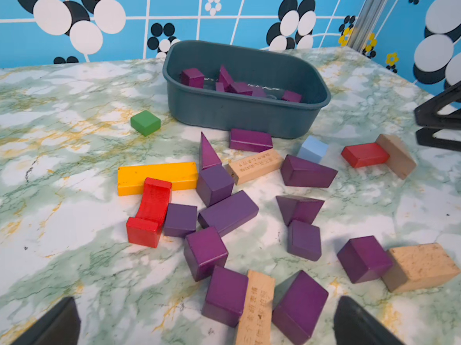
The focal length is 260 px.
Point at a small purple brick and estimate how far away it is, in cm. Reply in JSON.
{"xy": [223, 302], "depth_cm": 20.2}
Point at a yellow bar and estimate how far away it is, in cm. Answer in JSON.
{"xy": [182, 174], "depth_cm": 30.6}
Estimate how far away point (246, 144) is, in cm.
36.7
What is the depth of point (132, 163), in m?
0.330
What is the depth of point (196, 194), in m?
0.307
